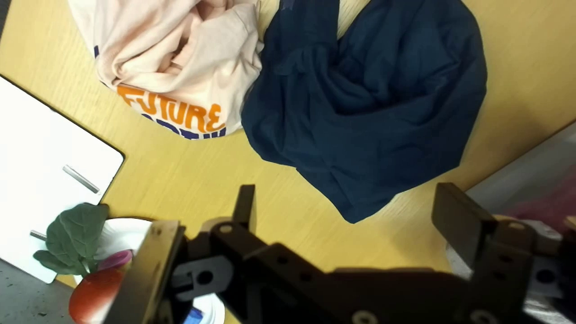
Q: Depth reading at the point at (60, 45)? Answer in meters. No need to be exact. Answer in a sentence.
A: It's roughly 0.43 meters from the lens.
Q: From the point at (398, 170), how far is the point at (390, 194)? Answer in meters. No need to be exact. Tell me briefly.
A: Around 0.04 meters, point to point.
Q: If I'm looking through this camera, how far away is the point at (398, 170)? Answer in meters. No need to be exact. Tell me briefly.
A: 0.43 meters.
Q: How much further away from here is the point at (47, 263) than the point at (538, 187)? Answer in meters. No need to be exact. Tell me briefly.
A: About 0.11 meters further away.
